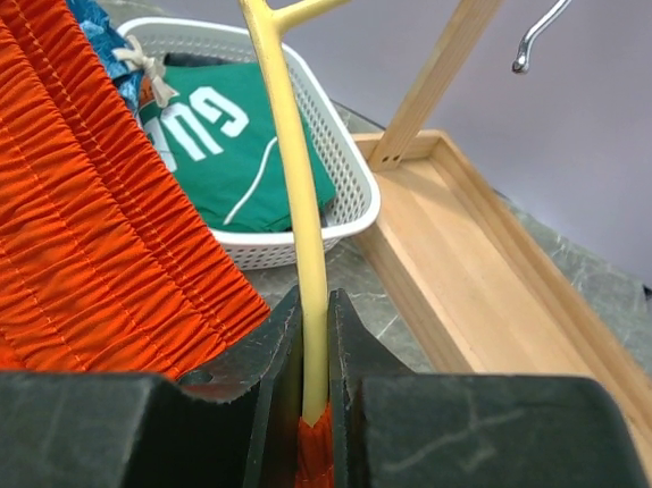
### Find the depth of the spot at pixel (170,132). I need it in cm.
Its depth is about 47.7 cm.

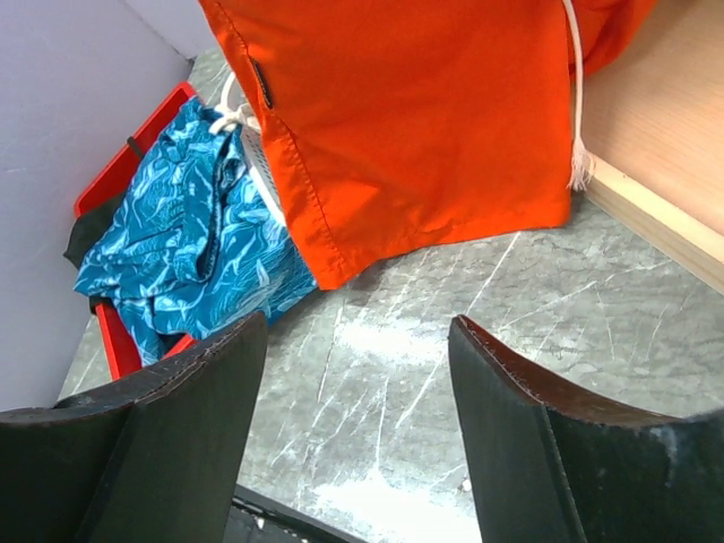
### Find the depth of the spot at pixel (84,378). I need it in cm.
Its depth is about 69.9 cm.

